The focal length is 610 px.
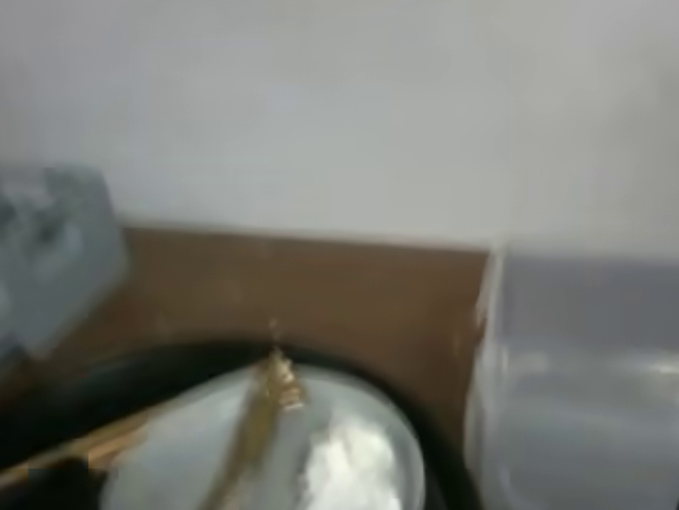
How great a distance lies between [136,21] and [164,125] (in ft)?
0.35

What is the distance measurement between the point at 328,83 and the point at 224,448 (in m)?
0.36

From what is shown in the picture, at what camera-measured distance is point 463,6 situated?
0.54m

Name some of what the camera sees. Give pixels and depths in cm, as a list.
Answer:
- plate (164, 490): 38.1 cm

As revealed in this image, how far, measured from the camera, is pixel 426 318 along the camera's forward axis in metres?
0.55

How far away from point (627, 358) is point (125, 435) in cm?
37.8

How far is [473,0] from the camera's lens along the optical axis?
1.771 feet

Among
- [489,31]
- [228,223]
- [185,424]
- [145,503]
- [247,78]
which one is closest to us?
[145,503]

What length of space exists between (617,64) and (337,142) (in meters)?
0.28

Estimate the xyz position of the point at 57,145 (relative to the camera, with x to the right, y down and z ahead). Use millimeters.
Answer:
(-321, -125, 722)

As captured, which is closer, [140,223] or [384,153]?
[384,153]

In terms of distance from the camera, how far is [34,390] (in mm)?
457

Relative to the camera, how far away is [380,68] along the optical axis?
0.59 metres

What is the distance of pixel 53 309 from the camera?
0.55 m

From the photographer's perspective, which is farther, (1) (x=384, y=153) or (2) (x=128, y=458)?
(1) (x=384, y=153)

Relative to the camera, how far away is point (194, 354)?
19.15 inches

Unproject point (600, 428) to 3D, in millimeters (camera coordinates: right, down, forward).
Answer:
(140, 93, 316)

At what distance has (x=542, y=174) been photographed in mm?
603
